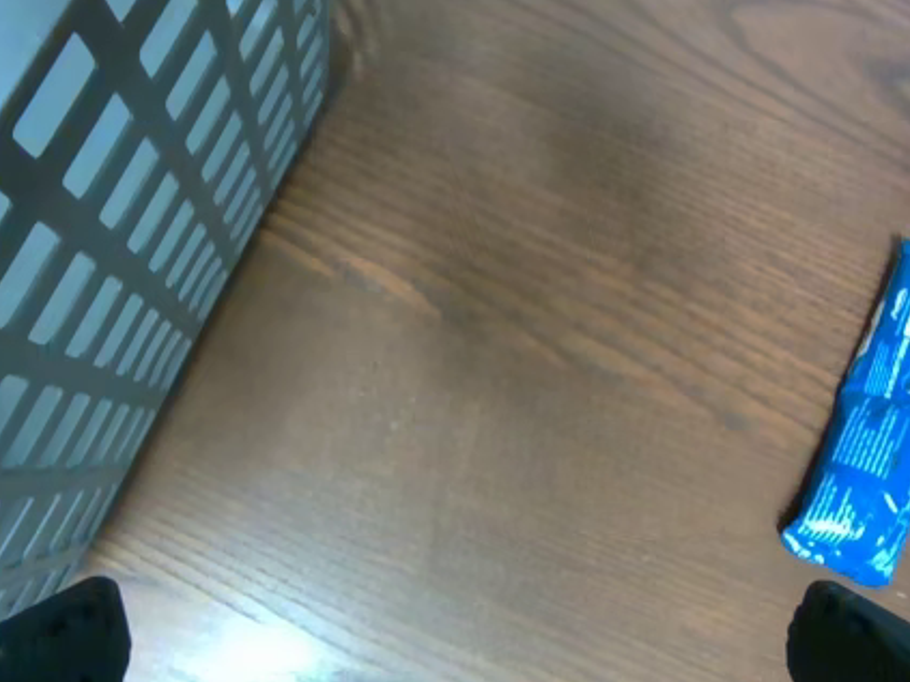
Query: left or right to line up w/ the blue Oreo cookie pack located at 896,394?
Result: right
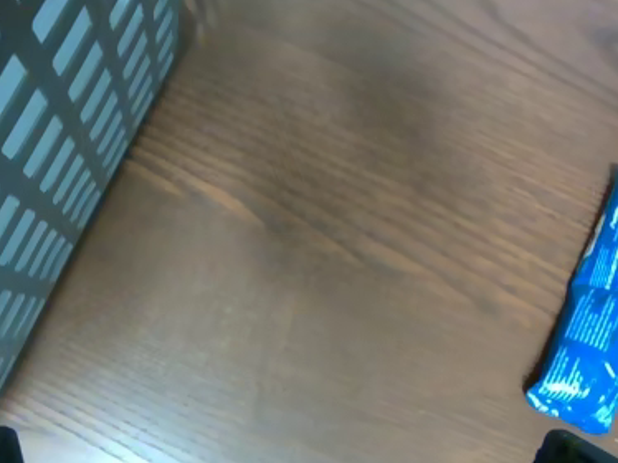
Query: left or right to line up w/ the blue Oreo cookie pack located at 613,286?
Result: right
